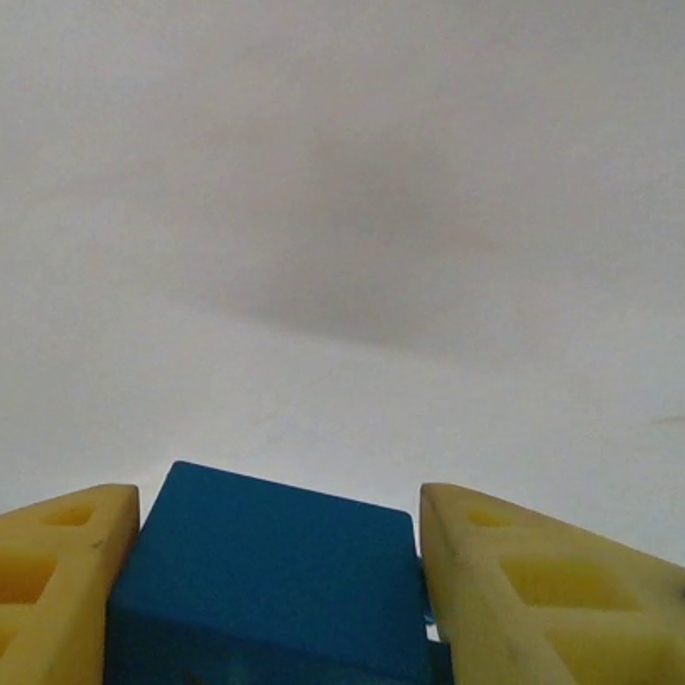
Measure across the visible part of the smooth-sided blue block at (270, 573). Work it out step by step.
Actual size ≈ 3.7 cm
Edge pixels: (122, 573), (419, 573)
Size in pixels = 419 - 122 = 297 px
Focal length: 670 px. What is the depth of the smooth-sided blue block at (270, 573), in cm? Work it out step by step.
Depth = focal length * actual size / size in pixels = 670 * 3.7 / 297 = 8.3 cm
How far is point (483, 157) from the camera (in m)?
0.161
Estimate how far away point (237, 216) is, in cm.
17.3
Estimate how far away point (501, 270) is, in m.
0.164
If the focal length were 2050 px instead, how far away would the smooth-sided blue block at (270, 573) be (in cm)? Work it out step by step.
Depth = focal length * actual size / size in pixels = 2050 * 3.7 / 297 = 25.5 cm
